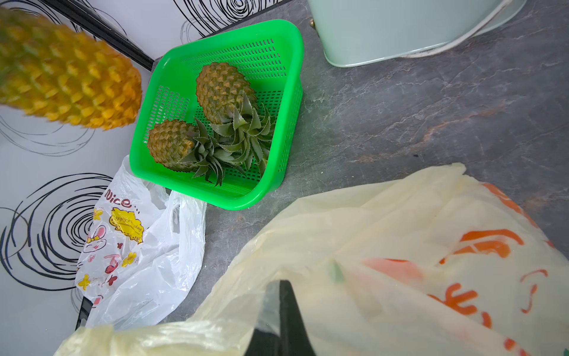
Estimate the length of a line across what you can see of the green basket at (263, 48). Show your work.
True span ≈ 26.6 cm
Opposite edges: (199, 198), (238, 29)
Span in pixels = sqrt((238 - 199)^2 + (198 - 29)^2) = 173 px
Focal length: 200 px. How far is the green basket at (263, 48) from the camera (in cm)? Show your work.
Distance = focal length * true span / span in pixels = 200 * 26.6 / 173 = 30.8 cm
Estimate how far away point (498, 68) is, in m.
0.23
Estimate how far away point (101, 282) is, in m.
0.45
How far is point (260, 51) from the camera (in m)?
0.34
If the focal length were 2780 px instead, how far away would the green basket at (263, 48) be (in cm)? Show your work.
Distance = focal length * true span / span in pixels = 2780 * 26.6 / 173 = 427.4 cm
